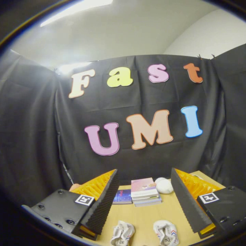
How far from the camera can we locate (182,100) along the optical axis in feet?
2.984

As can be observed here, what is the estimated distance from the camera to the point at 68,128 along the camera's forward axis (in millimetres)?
992

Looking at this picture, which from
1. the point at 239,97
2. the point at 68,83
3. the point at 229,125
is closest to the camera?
the point at 239,97

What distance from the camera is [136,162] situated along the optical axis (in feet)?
2.971

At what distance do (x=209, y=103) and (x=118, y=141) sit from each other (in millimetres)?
983

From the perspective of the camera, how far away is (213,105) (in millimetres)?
835

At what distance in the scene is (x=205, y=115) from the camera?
0.868 metres

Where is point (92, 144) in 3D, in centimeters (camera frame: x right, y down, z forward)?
(-27.8, 21.2, 96.8)

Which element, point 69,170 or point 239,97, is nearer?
point 239,97

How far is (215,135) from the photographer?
0.818m

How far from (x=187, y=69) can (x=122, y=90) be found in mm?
753

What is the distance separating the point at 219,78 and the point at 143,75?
2.922ft

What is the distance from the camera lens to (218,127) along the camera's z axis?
816 mm

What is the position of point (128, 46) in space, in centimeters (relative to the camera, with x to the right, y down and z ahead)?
(-0.8, -214.4, 211.2)

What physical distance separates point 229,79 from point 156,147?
113.2 cm

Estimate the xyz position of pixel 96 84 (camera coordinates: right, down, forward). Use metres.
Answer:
(-0.274, -0.416, 1.010)

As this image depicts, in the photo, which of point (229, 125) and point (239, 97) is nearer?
point (239, 97)

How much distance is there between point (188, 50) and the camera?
133.8 cm

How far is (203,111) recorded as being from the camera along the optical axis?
873 mm

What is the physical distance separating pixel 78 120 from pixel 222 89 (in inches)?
60.97

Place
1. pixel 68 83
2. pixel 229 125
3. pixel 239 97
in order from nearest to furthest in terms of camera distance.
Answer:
1. pixel 239 97
2. pixel 229 125
3. pixel 68 83

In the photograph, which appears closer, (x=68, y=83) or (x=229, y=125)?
(x=229, y=125)

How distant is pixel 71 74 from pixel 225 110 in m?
1.735
